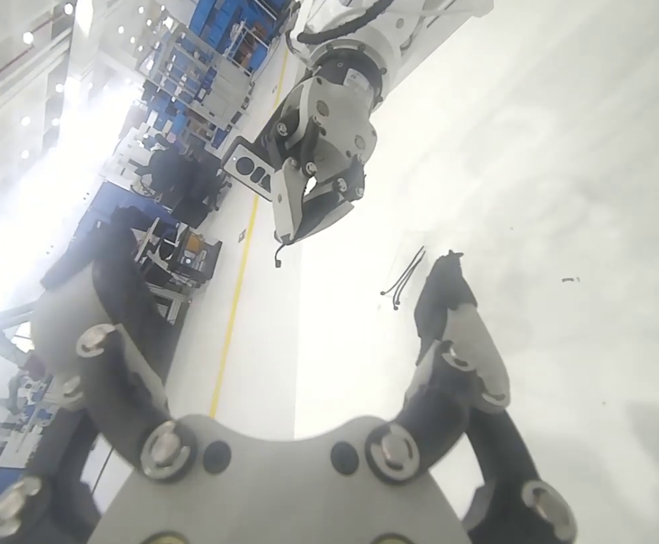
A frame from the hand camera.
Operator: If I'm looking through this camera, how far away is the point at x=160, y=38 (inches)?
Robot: 186.1 in
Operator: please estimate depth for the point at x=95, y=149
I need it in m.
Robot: 4.998 m
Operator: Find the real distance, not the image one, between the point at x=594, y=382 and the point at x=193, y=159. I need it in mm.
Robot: 4695 mm
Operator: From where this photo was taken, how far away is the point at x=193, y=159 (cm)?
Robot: 401.4 cm
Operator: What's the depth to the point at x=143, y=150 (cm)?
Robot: 402.3 cm
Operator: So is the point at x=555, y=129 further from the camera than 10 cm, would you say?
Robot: yes
